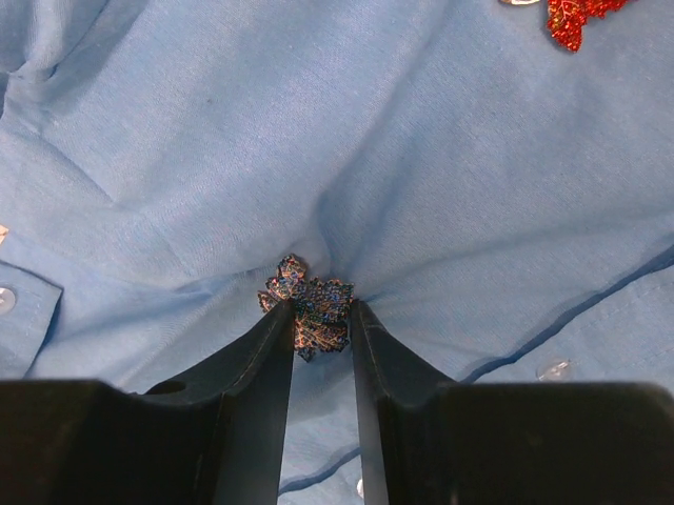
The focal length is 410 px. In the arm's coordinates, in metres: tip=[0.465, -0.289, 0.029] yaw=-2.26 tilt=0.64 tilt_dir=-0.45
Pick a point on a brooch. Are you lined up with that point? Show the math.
Brooch: at (321, 304)
Going straight down, the gripper lands at: (322, 309)
Offset right in the image ≈ 0.000 m
Offset up in the image ≈ 0.004 m
Image right, in the arm's axes = (cos(yaw), sin(yaw)) = (cos(-2.26), sin(-2.26)) = (-0.636, -0.772)
Image up, in the arm's axes = (-sin(yaw), cos(yaw)) = (0.772, -0.636)
Move = offset right × image right + offset up × image up = 0.000 × (-0.636, -0.772) + 0.004 × (0.772, -0.636) = (0.003, -0.003) m
New position = tip + move = (0.465, -0.289) + (0.003, -0.003) = (0.468, -0.292) m
Length of the move = √(0.003² + (-0.003)²) = 0.004 m
Lined up (within 0.02 m)? 0.004 < 0.02, so yes
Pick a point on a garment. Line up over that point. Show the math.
Garment: at (464, 168)
Going straight down, the gripper lands at: (322, 309)
Offset right in the image ≈ 0.045 m
Offset up in the image ≈ 0.050 m
Image right, in the arm's axes = (cos(yaw), sin(yaw)) = (cos(-2.26), sin(-2.26)) = (-0.636, -0.772)
Image up, in the arm's axes = (-sin(yaw), cos(yaw)) = (0.772, -0.636)
Move = offset right × image right + offset up × image up = 0.045 × (-0.636, -0.772) + 0.050 × (0.772, -0.636) = (0.010, -0.067) m
New position = tip + move = (0.465, -0.289) + (0.010, -0.067) = (0.475, -0.356) m
Length of the move = √(0.010² + (-0.067)²) = 0.068 m
Lined up before the move (within 0.02 m)? 0.068 ≥ 0.02, so no
